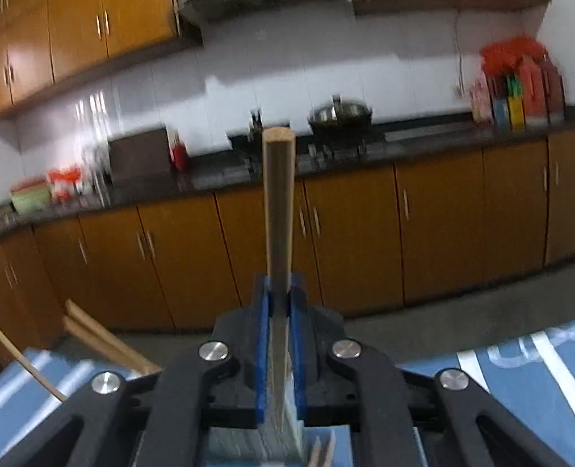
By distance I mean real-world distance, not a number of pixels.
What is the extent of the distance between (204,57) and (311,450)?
1.97m

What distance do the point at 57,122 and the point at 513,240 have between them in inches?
113.24

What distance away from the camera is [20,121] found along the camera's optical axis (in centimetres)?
197.9

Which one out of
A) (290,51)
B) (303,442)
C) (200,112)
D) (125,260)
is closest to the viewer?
(303,442)

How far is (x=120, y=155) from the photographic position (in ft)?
6.36

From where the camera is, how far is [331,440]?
37.5 centimetres

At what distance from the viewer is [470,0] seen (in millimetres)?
1373

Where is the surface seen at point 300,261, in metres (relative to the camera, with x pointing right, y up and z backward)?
(0.057, -0.125, -1.535)

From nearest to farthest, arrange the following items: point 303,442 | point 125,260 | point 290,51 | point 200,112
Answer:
point 303,442 → point 125,260 → point 290,51 → point 200,112

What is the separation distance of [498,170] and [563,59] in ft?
2.91

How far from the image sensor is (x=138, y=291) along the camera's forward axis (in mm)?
1654

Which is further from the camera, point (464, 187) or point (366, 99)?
point (366, 99)

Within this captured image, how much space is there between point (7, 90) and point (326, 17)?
2.04 meters

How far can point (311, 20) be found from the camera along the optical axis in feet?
5.50

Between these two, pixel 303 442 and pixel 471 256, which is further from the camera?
pixel 471 256

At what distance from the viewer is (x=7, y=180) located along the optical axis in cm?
191.5

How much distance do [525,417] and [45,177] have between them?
2.65m

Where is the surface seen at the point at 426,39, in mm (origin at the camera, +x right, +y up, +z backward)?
(810, 1086, -1656)

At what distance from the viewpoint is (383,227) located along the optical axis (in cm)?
145.7

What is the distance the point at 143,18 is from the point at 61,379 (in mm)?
1615

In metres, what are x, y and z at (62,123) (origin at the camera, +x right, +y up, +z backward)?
(-1.559, 0.726, -1.964)

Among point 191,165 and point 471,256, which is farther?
point 191,165

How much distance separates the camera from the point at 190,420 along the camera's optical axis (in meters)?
0.06
